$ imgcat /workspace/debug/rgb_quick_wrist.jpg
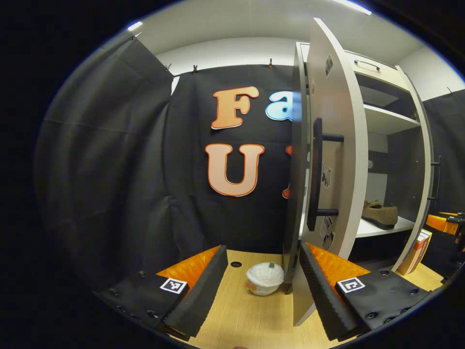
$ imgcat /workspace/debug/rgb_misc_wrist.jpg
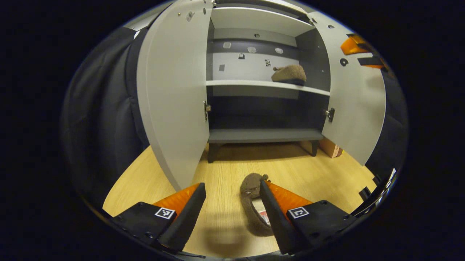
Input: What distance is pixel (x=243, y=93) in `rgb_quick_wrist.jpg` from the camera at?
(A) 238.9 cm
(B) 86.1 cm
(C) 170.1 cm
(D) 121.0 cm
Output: B
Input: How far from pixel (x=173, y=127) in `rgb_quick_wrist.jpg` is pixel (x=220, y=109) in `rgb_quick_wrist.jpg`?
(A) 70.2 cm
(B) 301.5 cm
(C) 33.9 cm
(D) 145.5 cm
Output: C
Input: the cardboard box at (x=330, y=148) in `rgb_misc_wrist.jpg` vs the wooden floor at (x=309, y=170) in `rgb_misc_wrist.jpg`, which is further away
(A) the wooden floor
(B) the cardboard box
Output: B
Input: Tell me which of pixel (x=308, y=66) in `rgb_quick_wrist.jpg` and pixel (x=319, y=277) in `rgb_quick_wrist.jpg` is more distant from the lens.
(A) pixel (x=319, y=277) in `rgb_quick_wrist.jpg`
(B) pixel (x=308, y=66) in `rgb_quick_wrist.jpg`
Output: B
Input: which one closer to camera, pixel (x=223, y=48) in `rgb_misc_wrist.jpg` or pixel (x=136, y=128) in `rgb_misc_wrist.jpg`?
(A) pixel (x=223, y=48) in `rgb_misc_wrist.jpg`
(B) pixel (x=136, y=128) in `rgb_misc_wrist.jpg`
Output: A
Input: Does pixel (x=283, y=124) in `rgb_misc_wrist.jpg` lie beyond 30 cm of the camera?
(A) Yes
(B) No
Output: A
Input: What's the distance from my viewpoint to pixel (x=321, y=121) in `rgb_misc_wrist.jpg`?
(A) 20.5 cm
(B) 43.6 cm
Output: B
